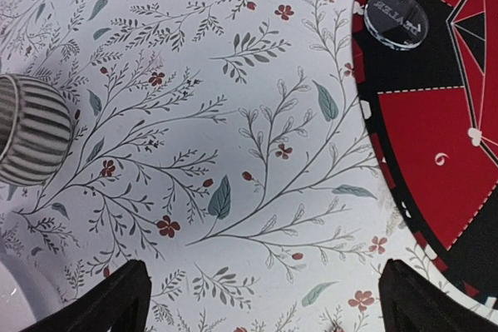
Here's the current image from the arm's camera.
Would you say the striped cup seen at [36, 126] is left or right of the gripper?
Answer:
left
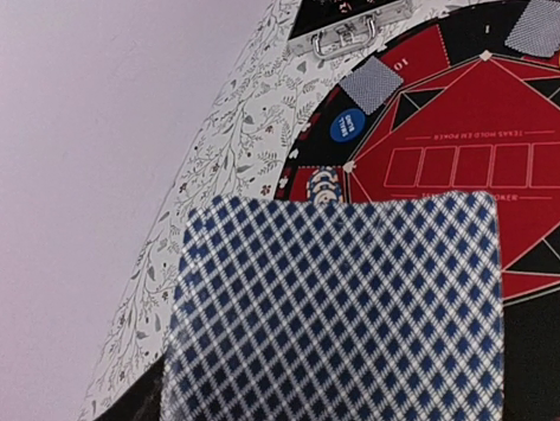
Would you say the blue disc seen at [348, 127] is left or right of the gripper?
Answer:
right
